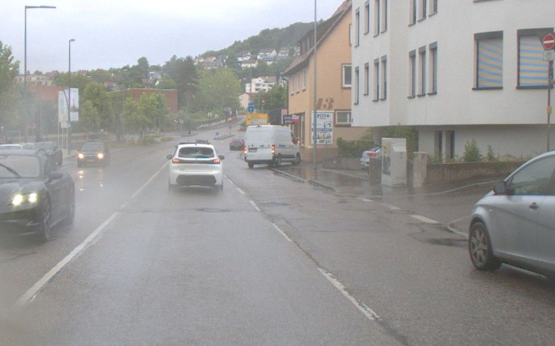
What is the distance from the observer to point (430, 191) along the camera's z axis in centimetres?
2419

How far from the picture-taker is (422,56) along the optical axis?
32.9 meters

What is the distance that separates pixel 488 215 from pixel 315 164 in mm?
37208

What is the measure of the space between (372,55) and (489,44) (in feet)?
36.5

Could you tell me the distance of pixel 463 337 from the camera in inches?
273

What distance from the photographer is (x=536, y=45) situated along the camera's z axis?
2691cm

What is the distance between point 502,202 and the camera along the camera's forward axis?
10372 millimetres

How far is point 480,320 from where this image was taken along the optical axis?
296 inches

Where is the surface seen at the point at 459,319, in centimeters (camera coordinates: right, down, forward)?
(164, 126, 769)

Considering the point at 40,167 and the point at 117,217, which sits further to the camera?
the point at 117,217

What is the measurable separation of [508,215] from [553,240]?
1122 mm

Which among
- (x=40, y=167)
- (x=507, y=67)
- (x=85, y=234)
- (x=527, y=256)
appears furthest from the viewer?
(x=507, y=67)

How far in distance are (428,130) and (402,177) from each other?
20.3 ft

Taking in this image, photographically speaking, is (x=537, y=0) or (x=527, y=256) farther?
(x=537, y=0)

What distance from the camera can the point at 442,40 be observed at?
29.8 meters

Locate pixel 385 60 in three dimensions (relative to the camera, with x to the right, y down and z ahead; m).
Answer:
(4.69, -4.72, 36.53)

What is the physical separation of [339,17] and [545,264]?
49.8 m

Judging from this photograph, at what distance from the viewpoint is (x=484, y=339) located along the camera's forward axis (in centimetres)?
686

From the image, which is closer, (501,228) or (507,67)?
(501,228)

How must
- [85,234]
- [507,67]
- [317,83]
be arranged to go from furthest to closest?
[317,83], [507,67], [85,234]

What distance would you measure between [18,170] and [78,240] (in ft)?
4.63

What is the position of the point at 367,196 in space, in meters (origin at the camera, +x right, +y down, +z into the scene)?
(2.60, 0.63, 24.30)

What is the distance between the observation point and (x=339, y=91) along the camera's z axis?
58.0 metres
